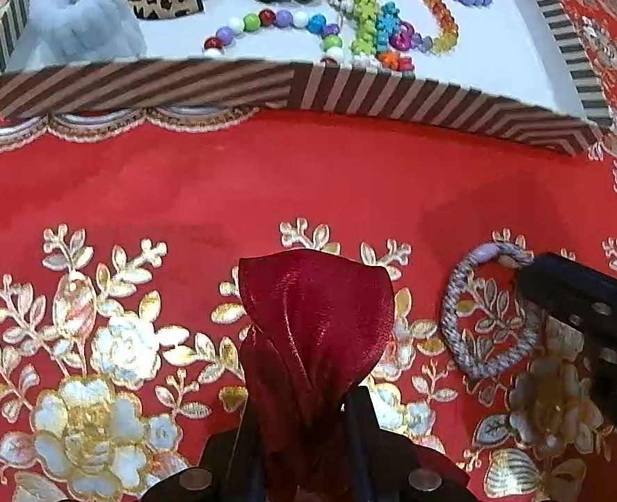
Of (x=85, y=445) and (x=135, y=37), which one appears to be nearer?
(x=85, y=445)

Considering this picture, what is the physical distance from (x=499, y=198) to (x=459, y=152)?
0.031 metres

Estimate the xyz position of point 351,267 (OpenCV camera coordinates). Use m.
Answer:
(0.012, 0.005, 0.122)

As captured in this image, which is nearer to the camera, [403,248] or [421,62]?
[403,248]

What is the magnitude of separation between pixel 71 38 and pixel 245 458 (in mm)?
177

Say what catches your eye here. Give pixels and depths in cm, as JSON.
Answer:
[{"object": "dark red satin bow", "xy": [315, 317], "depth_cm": 11.1}, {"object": "striped tray", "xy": [145, 83], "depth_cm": 16.6}]

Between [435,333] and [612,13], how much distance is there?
1.409 feet

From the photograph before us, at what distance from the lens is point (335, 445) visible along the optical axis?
101 mm

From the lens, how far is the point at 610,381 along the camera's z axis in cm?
11.3

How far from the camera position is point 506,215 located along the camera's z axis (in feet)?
0.667

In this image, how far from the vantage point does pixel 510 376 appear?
0.178 m

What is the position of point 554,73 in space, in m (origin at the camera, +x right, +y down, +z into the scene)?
(0.164, -0.125, 0.238)

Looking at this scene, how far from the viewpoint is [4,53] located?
15.7 cm

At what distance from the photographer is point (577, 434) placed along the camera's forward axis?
0.574 ft

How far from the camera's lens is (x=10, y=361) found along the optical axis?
14.3 centimetres

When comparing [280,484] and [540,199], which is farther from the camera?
[540,199]

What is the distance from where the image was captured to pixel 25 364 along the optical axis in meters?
0.144

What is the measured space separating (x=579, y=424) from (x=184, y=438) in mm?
192
